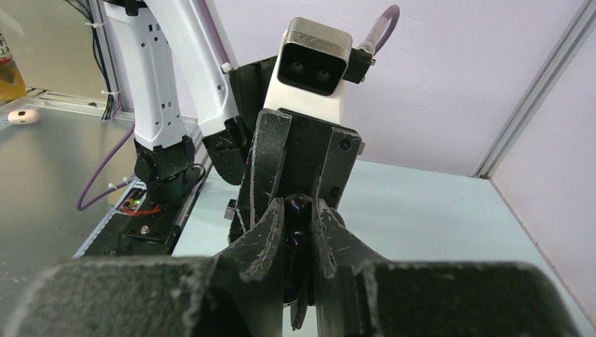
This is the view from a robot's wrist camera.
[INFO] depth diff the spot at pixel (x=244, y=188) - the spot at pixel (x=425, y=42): -461mm
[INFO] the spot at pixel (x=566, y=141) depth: 623mm
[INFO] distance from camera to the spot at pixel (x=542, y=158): 673mm
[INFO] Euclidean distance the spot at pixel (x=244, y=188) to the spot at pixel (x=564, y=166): 712mm
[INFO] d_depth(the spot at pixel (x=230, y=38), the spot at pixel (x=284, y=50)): 510mm
